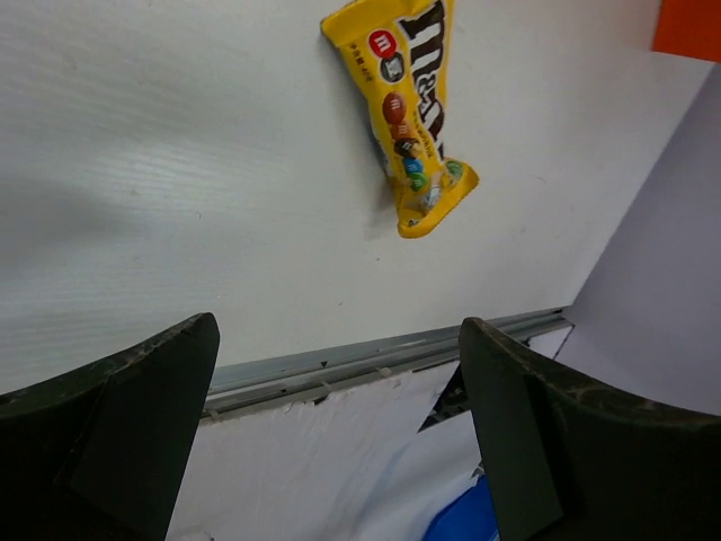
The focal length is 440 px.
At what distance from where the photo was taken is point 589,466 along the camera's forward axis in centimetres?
6.7

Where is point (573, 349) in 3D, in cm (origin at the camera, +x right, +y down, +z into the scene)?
(38.9, 13.2, 76.9)

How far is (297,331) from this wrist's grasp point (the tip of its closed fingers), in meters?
0.129

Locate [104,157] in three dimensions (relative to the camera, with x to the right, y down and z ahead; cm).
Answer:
(-8.6, -4.1, 15.3)

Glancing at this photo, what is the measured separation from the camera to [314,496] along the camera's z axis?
1.363 feet

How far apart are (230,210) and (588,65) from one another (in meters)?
0.322

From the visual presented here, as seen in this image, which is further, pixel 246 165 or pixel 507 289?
pixel 507 289

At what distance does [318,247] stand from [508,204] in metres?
0.208

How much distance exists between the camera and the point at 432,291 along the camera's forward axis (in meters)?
0.367

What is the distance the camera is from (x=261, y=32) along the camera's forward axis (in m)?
0.167

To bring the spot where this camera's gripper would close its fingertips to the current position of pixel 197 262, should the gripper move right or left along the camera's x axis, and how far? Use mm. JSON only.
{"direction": "left", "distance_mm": 65}

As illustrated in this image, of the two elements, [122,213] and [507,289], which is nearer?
[122,213]

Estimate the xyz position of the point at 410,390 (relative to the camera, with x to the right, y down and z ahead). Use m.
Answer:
(0.057, 0.113, 0.433)

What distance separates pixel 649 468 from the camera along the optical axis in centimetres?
5.4

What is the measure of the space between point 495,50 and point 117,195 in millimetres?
228

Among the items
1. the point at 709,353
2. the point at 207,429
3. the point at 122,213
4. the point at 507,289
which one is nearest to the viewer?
the point at 122,213

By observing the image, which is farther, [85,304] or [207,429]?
[207,429]

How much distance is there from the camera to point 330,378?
0.336 meters

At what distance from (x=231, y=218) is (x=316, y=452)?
9.52 inches

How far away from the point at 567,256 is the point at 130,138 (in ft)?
1.788

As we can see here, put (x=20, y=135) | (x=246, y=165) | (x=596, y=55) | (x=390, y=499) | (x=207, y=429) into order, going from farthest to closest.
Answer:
1. (x=390, y=499)
2. (x=596, y=55)
3. (x=207, y=429)
4. (x=246, y=165)
5. (x=20, y=135)

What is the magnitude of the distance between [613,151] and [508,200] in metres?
0.210

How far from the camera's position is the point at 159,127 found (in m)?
0.160

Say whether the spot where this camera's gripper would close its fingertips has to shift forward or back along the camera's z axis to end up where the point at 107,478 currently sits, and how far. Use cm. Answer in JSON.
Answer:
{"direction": "back", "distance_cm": 6.5}

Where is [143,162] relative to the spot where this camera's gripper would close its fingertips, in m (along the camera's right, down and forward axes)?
(-0.072, -0.058, 0.013)

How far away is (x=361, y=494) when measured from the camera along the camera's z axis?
50.0cm

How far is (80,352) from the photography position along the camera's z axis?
7.24 inches
